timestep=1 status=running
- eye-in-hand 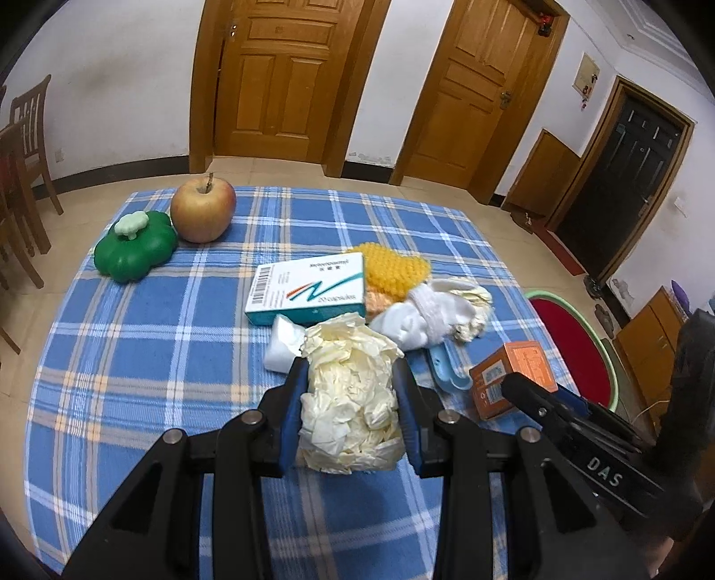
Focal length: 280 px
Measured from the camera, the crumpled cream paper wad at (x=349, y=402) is 9.7 cm away.
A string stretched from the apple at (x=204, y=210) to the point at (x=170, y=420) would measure 17.9 cm.
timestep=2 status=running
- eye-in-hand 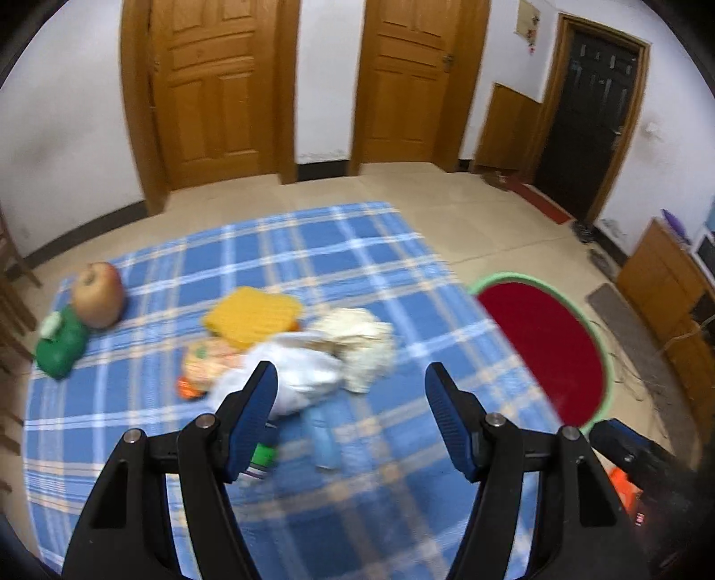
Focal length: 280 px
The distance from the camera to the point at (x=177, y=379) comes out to 18.7 cm.
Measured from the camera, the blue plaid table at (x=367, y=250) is 32.0 cm away.
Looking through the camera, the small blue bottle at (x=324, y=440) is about 16.7 cm away.
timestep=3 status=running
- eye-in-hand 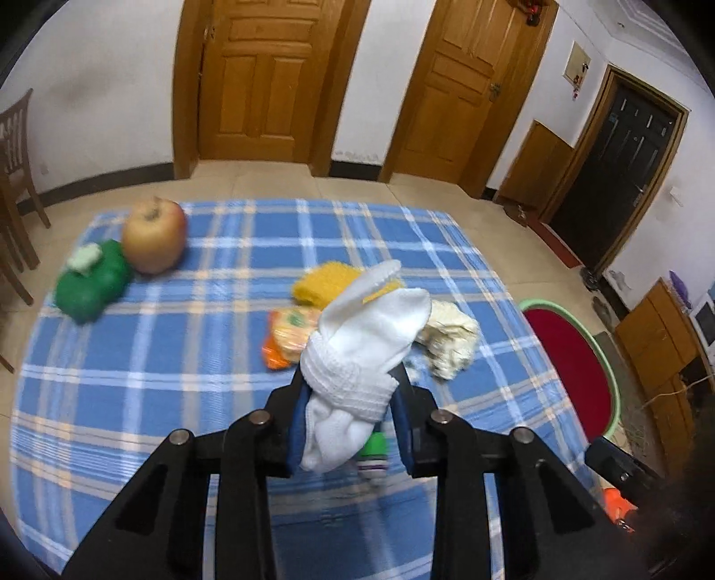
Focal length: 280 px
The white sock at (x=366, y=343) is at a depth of 10.3 cm.
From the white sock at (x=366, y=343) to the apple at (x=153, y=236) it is 20.0 cm.
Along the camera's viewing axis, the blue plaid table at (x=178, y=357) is 16.8 cm out.
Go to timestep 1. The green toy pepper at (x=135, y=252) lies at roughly 18.7 cm from the camera.
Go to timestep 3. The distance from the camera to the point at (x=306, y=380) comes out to 9.4 cm.
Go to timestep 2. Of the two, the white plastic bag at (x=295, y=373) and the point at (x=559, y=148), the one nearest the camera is the white plastic bag at (x=295, y=373).
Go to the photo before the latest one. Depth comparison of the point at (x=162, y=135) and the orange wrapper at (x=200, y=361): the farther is the point at (x=162, y=135).
